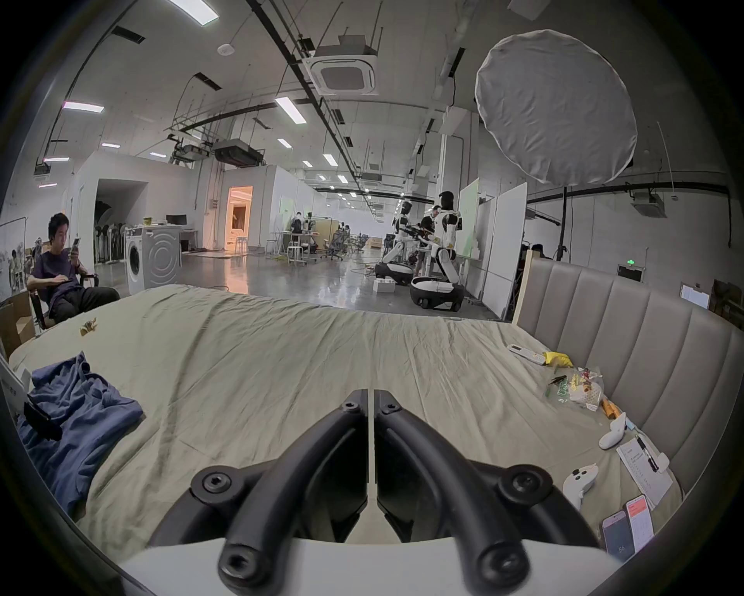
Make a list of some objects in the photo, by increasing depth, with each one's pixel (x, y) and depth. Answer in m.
- yellow plastic wrapper: [558, 359]; 0.553 m
- white remote control: [539, 359]; 0.598 m
- white humanoid robot: [427, 292]; 2.772 m
- white humanoid robot: [402, 273]; 3.962 m

